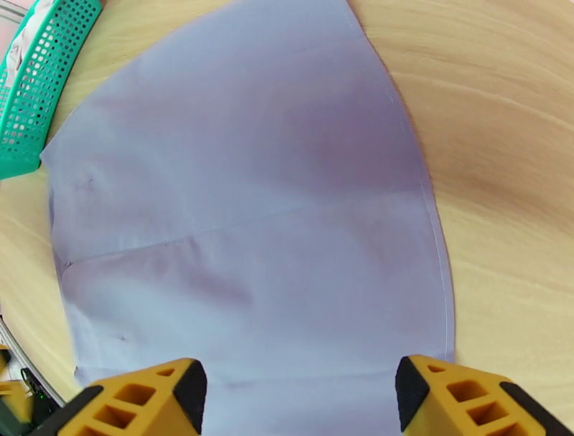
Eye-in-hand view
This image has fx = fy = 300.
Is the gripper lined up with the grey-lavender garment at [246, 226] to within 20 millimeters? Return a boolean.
False
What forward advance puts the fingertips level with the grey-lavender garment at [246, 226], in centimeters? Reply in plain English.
The forward offset of the grey-lavender garment at [246, 226] from the gripper's fingertips along the gripper's axis is 13.6 centimeters.
